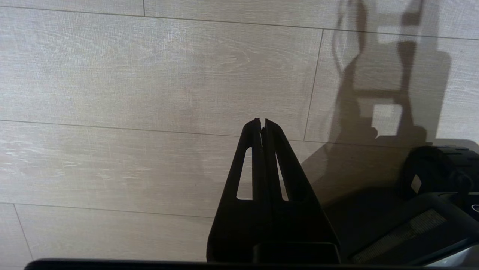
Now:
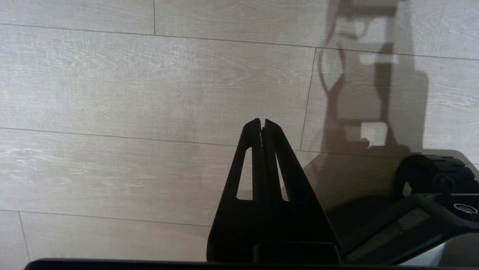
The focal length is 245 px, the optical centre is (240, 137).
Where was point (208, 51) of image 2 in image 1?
[204, 34]
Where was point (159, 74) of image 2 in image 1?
[152, 60]
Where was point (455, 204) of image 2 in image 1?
[472, 206]
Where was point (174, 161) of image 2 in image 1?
[171, 153]
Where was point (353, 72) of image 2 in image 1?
[364, 56]
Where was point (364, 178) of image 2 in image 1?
[370, 169]
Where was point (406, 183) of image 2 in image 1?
[416, 176]
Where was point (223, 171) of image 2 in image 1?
[222, 162]
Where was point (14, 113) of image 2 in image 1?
out of view
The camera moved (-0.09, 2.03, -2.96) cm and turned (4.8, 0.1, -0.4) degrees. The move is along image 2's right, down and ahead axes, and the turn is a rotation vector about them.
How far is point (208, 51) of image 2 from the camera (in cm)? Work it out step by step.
Same point in image 1: (204, 34)
Lens distortion: small
With the camera's turn undone = (204, 34) rotated by (-4.8, -0.1, 0.4) degrees = (205, 57)
Shift in y = 57 - 51 = 6 px, too small to triangulate
Depth ≈ 44.0 cm
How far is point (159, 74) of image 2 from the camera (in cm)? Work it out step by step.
Same point in image 1: (152, 60)
Lens distortion: small
With the camera's turn undone = (152, 60) rotated by (-4.8, -0.1, 0.4) degrees = (154, 81)
Shift in y = 81 - 74 = 7 px, too small to triangulate
Depth ≈ 45.5 cm
